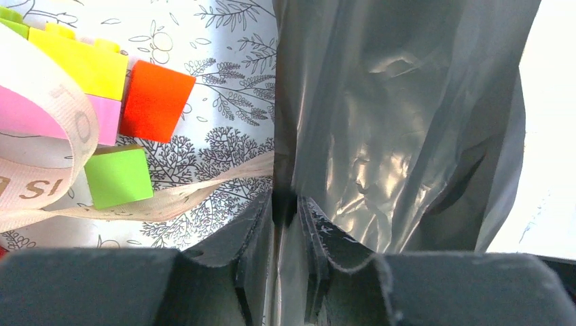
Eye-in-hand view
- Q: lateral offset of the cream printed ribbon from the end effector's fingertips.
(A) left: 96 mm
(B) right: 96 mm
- (A)
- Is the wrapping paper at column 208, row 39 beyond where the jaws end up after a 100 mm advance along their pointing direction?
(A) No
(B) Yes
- (A)
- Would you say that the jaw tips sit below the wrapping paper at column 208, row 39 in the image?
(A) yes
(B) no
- (A)
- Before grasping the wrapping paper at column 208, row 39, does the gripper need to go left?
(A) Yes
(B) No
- (A)
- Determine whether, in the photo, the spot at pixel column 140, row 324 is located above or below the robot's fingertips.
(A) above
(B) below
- (B)
